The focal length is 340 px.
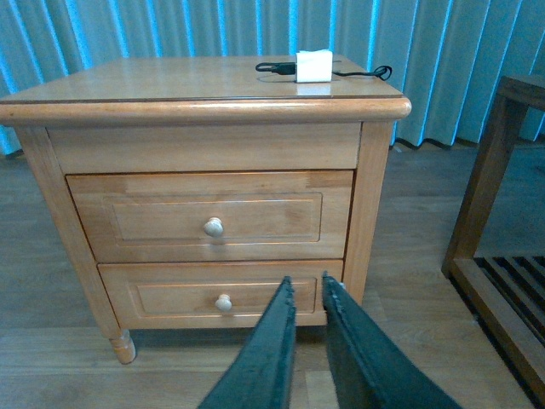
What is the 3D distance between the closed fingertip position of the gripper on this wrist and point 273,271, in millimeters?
421

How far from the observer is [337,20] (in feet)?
4.842

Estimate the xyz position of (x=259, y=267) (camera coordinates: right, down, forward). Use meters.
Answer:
(-0.021, 0.089, 0.511)

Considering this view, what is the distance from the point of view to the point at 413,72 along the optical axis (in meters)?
1.646

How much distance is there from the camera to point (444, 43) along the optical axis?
1587mm

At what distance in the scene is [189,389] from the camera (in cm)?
60.1

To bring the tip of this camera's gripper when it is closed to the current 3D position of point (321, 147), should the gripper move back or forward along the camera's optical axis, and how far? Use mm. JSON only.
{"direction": "forward", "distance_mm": 312}

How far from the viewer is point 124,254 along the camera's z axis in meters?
0.495

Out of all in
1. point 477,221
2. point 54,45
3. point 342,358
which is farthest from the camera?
point 54,45

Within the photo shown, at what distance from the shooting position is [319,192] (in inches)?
17.65

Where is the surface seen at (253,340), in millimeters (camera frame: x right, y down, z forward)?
(-4, 28, 72)

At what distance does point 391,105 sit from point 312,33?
1.302 m

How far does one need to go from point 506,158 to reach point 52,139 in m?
0.854

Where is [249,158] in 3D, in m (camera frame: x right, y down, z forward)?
(-0.029, -0.061, 0.419)

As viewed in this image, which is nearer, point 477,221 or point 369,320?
point 369,320

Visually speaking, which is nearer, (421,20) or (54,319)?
(54,319)

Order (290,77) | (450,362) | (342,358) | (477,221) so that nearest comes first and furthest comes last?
(342,358) < (290,77) < (450,362) < (477,221)

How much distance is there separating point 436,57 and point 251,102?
152.9cm

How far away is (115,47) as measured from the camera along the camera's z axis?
4.836 ft

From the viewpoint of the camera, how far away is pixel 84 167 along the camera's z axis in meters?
0.421

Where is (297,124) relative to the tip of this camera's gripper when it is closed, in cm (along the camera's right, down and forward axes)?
(2.1, -12.0, 29.4)

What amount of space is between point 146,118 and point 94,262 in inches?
9.97

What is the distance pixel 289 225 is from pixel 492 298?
551 mm

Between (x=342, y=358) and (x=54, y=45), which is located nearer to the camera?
(x=342, y=358)

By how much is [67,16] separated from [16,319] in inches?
48.99

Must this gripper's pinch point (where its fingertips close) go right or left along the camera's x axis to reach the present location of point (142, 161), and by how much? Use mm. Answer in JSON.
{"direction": "left", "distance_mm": 169}

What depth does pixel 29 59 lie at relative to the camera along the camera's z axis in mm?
1456
